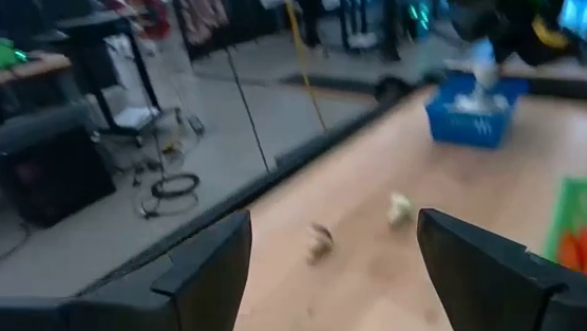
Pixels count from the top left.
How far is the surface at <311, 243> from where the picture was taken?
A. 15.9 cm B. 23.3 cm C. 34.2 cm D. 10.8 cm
C.
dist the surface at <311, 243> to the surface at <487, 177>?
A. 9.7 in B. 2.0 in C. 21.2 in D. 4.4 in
A.
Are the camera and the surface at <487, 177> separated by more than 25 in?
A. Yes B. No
B.
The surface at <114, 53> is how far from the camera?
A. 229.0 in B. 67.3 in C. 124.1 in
C.
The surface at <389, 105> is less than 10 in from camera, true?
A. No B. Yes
A.
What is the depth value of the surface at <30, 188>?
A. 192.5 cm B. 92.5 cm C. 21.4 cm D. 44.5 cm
A.
